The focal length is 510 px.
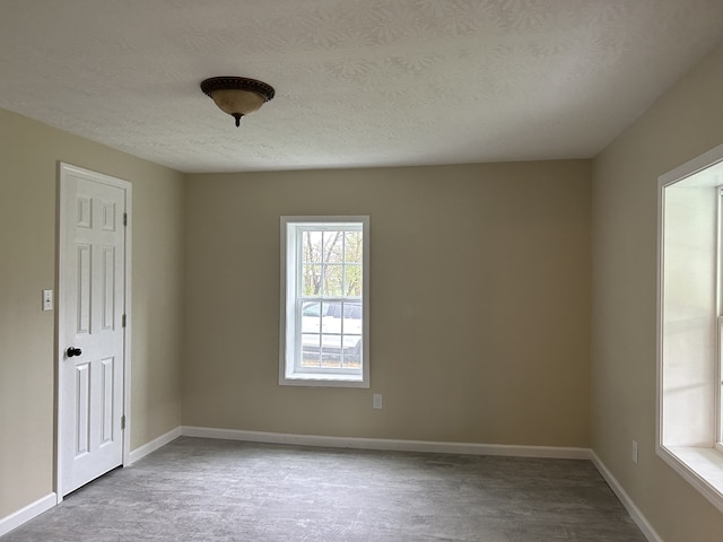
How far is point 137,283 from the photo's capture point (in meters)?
3.97

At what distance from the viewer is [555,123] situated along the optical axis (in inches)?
119

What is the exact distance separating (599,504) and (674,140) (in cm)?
221

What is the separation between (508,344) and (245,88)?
2.82m

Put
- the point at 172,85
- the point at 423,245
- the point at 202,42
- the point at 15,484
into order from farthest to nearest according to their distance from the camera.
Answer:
the point at 423,245
the point at 15,484
the point at 172,85
the point at 202,42

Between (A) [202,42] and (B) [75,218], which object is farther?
(B) [75,218]

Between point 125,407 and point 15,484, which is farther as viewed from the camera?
point 125,407

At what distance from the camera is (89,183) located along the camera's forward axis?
3.43 metres

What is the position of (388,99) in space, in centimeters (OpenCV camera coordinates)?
(14, -89, 262)

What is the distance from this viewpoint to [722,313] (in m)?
2.49

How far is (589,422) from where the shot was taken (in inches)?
156

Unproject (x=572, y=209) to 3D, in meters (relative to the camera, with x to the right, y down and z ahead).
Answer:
(1.65, -0.48, 3.97)

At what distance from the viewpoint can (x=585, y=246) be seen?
396cm

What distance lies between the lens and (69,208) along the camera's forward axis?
3229 mm

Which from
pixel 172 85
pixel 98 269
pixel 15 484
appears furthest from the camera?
pixel 98 269

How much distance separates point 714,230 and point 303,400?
320cm

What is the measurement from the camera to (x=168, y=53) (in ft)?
6.73

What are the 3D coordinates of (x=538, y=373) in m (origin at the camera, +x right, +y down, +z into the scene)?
(1.40, 0.81, 4.02)

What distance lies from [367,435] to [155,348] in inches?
75.4

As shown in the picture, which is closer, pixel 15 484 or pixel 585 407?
pixel 15 484

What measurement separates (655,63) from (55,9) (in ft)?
7.60

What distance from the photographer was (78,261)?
3.33 meters

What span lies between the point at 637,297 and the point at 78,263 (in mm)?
3491
